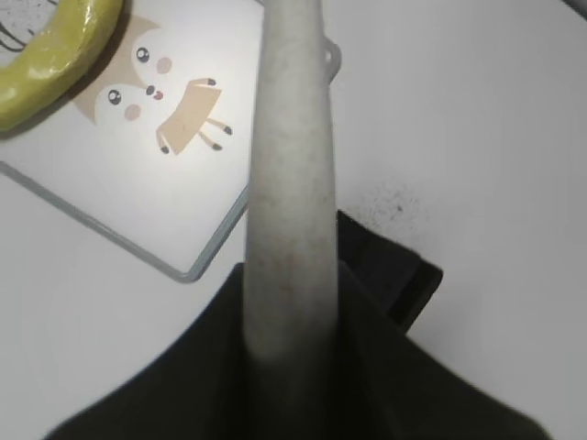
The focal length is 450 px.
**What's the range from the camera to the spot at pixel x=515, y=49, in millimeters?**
Around 350 mm.

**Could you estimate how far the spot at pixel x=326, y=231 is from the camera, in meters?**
Around 0.094 m.

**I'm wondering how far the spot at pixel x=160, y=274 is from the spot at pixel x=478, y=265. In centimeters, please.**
Around 25.0 cm.

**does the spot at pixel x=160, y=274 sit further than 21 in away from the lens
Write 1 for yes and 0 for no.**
0

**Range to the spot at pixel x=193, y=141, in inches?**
Around 13.4 in.

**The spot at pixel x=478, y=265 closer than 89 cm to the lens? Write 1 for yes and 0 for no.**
1

